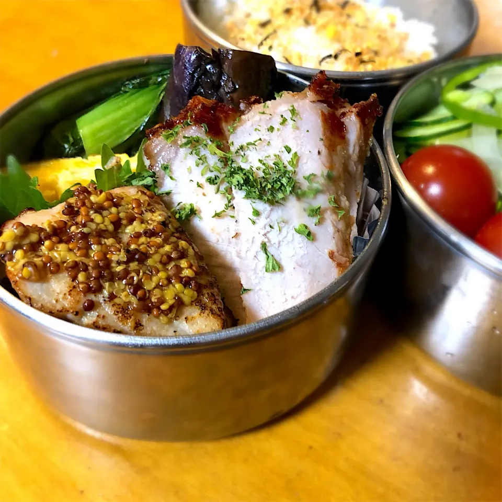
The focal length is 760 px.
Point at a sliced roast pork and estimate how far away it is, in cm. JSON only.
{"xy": [269, 191], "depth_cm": 19.7}
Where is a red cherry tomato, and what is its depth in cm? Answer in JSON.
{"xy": [453, 185], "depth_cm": 23.4}
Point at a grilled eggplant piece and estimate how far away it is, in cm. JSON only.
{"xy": [218, 78], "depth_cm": 23.3}
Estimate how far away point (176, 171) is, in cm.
20.8
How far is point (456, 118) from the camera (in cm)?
26.2
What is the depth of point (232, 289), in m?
0.206
